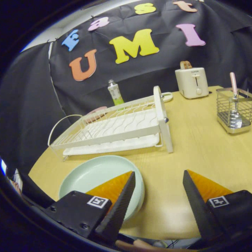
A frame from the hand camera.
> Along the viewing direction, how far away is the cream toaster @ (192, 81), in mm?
The cream toaster @ (192, 81) sits about 397 millimeters away.
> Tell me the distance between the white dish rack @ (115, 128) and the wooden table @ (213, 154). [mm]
I get 350 millimeters.
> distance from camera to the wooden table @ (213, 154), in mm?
Approximately 168 millimeters.
